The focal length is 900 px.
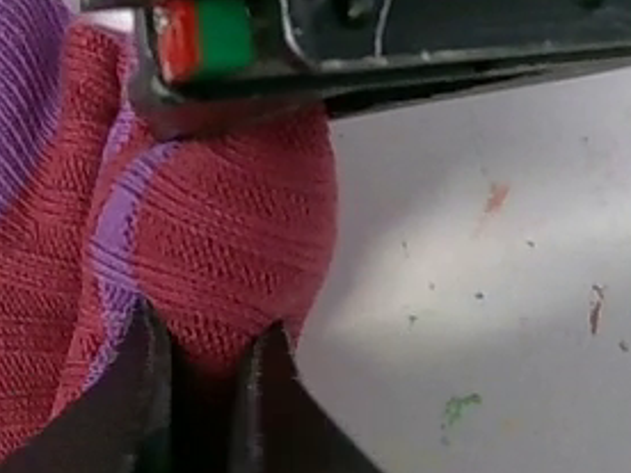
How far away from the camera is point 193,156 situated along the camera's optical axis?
131 mm

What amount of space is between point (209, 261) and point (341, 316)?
0.043m

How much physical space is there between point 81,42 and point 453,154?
0.236 feet

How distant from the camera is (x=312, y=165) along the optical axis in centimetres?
13.5

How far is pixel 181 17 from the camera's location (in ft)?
0.204

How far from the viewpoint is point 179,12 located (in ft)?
0.204

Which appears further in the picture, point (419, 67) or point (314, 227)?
point (314, 227)

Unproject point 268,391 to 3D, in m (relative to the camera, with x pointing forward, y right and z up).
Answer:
(0.105, -0.006, -0.018)

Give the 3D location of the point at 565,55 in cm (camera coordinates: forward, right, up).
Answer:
(7.5, 2.1, 1.5)

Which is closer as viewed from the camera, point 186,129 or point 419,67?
point 419,67

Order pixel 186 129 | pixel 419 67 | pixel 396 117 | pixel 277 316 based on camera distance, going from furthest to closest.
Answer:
pixel 396 117, pixel 277 316, pixel 186 129, pixel 419 67

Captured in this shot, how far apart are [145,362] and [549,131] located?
9.4 cm

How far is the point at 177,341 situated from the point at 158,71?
0.063m

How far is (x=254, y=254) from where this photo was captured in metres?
0.132

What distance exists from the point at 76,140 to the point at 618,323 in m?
0.104

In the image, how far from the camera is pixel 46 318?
0.156 m

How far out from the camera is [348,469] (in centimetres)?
8.3

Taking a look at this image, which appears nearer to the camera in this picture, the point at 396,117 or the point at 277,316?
the point at 277,316

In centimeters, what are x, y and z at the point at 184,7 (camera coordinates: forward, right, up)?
(6.2, -0.9, 1.6)

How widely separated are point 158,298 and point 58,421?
40 mm

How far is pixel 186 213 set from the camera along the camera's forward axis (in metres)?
0.131

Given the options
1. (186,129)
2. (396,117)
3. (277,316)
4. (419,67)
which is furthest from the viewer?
(396,117)

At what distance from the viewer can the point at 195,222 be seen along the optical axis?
131 millimetres
